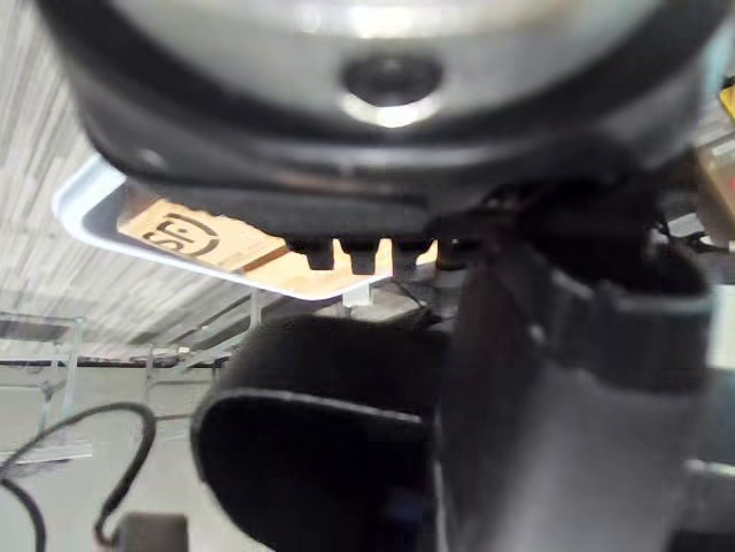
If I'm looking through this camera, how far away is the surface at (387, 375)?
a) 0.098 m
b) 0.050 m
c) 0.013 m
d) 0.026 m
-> a
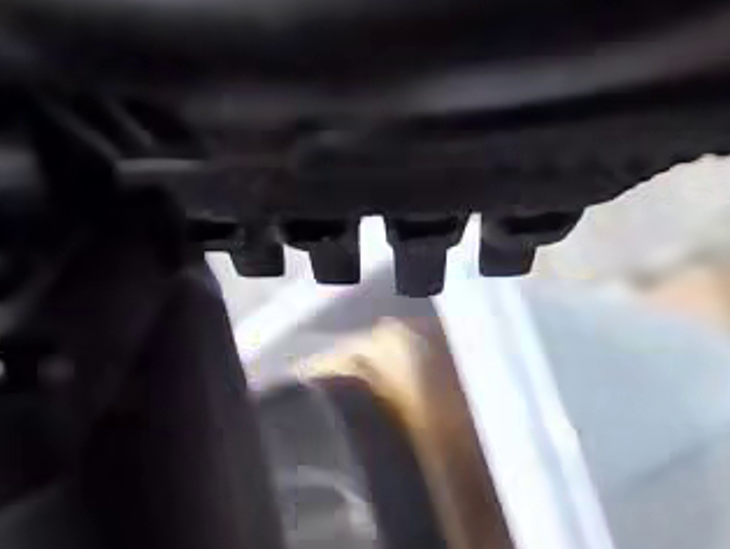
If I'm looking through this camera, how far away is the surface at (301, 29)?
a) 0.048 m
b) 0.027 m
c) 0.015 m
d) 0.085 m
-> a
